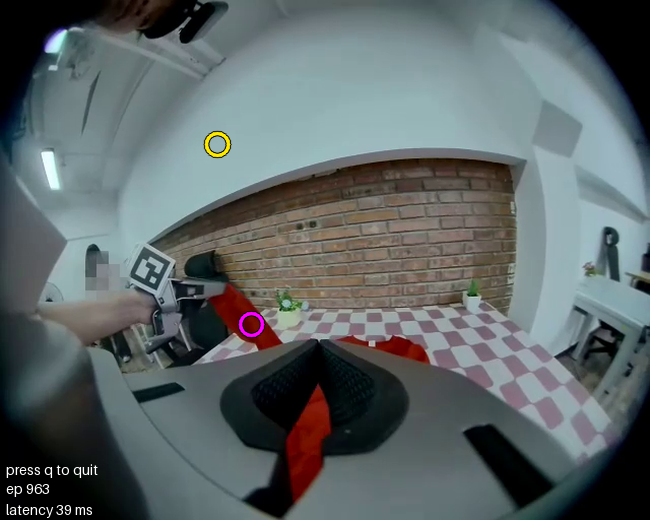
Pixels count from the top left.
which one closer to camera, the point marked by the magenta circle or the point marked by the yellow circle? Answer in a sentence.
The nearer one is the point marked by the magenta circle.
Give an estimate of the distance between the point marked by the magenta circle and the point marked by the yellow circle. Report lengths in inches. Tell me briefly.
Roughly 39.3in in a straight line.
